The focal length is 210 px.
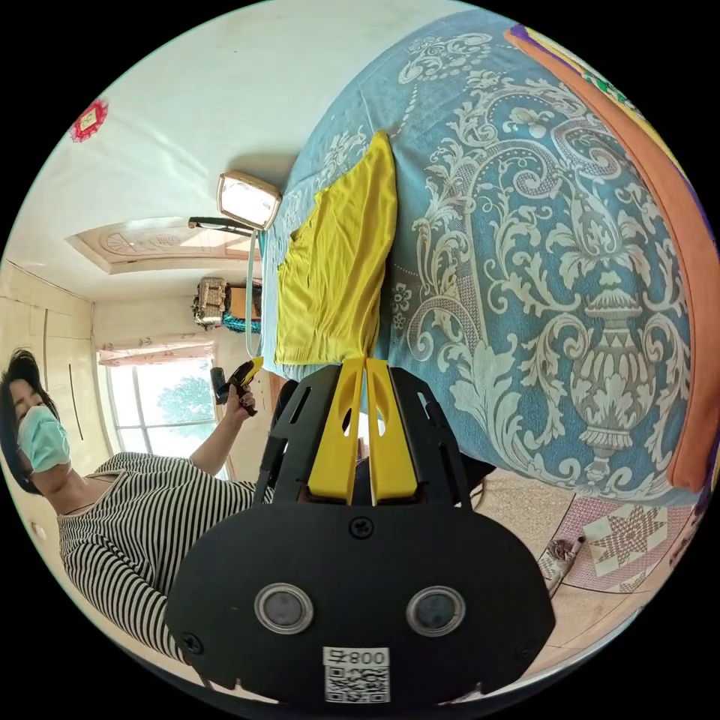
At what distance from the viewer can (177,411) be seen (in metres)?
3.002

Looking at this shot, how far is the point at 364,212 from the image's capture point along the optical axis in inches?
12.32

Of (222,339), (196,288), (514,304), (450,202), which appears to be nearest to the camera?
(514,304)

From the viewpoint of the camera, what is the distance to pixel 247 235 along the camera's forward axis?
150.2cm

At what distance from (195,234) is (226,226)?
0.534 metres

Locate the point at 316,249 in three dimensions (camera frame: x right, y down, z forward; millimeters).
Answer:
(-129, -322, 524)

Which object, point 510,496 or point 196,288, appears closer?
point 510,496

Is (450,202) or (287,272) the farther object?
(287,272)

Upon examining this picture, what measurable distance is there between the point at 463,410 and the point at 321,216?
0.573m

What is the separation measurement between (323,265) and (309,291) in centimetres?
11.3

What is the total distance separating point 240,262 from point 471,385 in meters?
3.003

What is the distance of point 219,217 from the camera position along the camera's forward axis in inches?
45.68

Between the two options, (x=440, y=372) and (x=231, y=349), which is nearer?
(x=440, y=372)

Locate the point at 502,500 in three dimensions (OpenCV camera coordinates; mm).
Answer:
(625, 603, 699)

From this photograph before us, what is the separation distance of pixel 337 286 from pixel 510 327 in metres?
0.337

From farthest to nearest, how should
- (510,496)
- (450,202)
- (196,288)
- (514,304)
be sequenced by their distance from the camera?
(196,288) → (510,496) → (450,202) → (514,304)

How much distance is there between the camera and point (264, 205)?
1.020 m

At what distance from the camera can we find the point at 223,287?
2.420 m

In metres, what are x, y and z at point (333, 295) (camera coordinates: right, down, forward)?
(-0.065, -0.153, 0.439)

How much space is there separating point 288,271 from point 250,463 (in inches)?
171.19

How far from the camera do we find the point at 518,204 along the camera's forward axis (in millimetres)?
138

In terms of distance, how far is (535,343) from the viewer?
14.8 centimetres

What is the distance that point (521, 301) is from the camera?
15.5 cm
